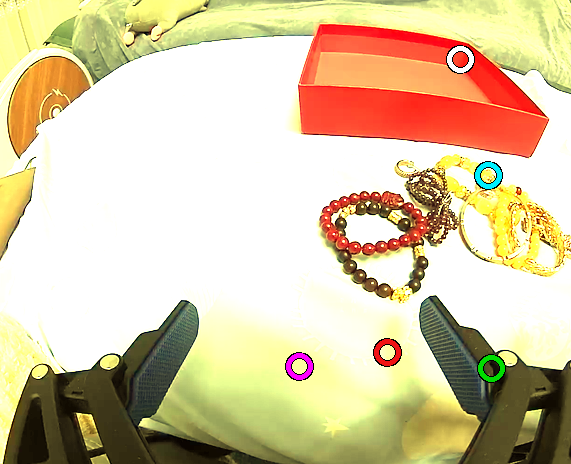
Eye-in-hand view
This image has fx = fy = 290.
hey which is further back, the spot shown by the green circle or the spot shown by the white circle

The spot shown by the white circle

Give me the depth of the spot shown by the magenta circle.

Roughly 5.1 inches

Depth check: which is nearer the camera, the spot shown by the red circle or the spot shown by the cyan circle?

The spot shown by the red circle

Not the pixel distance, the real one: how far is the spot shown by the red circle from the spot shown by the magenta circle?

Roughly 1.7 inches

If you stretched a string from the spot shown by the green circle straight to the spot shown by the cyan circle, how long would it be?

Roughly 7.6 inches

